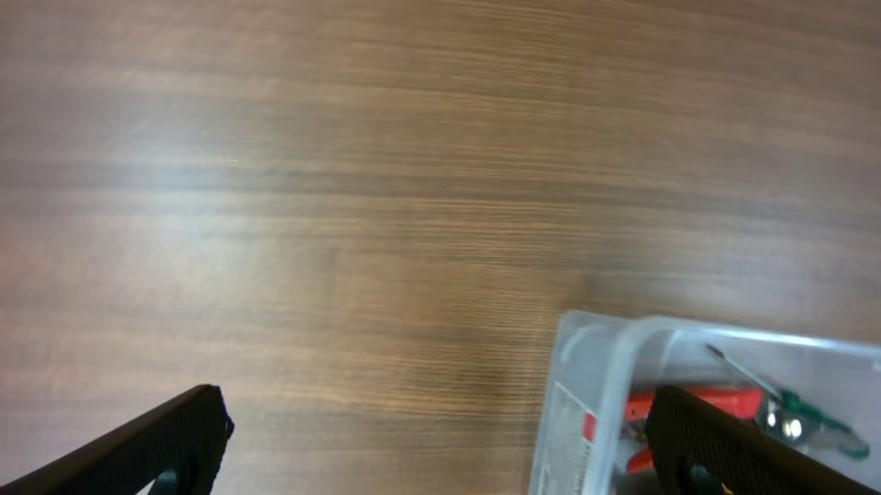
the container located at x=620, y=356 lateral offset from the jaws (metres; use signs: + is left) = -0.079
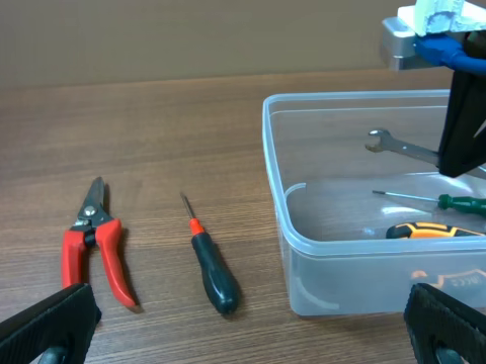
the container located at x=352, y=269 lateral offset from the jaws (metres; positive means left) = -0.058
